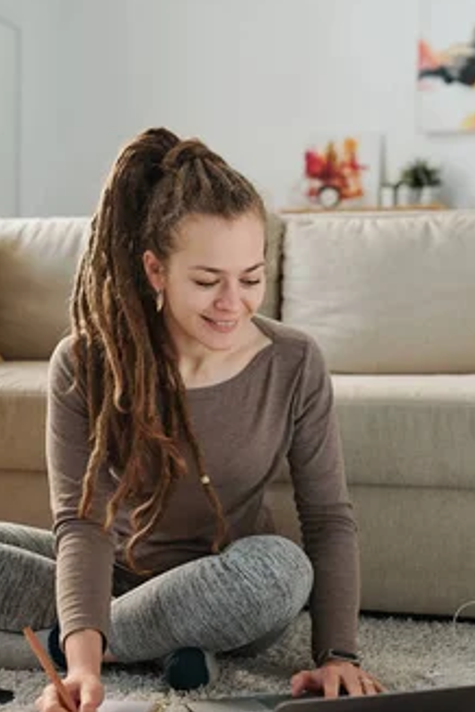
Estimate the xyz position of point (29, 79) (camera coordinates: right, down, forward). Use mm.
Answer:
(-917, -1219, 5501)

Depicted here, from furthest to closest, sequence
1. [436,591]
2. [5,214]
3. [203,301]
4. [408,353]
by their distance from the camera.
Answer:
[5,214] > [408,353] > [436,591] > [203,301]

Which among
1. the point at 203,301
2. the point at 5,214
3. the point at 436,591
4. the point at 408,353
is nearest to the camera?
the point at 203,301

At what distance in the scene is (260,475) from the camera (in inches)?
66.9

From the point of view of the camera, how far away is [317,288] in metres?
2.85

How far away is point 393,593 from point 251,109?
12.4 feet

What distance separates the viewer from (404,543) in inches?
83.5

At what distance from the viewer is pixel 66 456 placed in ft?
5.21

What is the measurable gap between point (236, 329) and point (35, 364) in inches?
54.3

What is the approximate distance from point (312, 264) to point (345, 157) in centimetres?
268

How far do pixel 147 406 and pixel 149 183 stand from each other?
0.92ft

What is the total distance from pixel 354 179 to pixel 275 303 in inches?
104

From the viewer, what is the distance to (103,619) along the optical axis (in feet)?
4.80

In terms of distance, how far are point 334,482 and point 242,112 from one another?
13.6 ft

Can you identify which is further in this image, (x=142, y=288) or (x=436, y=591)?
(x=436, y=591)

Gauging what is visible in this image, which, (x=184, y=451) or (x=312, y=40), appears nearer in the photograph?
(x=184, y=451)

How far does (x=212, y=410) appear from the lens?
5.42 ft

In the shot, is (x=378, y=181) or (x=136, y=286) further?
(x=378, y=181)

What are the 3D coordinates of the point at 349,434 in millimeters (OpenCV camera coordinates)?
(191, 134, 2127)

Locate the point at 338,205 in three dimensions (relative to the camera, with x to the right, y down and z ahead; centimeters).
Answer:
(44, -65, 544)

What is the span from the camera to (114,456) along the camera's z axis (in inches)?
63.1

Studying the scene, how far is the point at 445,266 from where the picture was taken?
2783mm

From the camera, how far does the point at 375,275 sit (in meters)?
2.82
